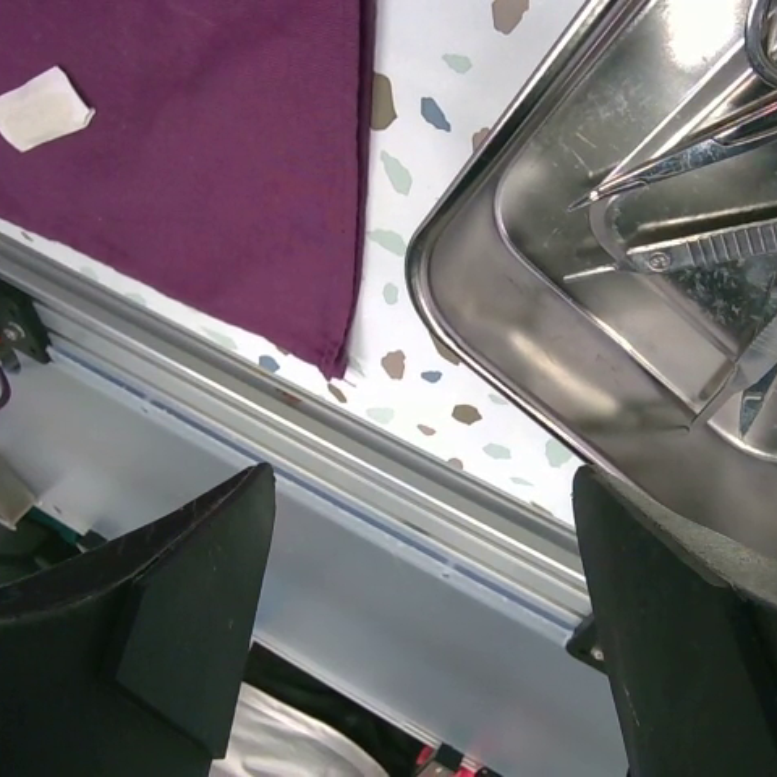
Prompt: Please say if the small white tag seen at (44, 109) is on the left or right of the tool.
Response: Left.

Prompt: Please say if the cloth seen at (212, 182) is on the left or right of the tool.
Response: Left.

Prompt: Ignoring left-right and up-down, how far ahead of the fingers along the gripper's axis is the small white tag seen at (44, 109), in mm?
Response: 185 mm.

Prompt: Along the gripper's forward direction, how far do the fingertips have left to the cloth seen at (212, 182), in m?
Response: 0.15 m.

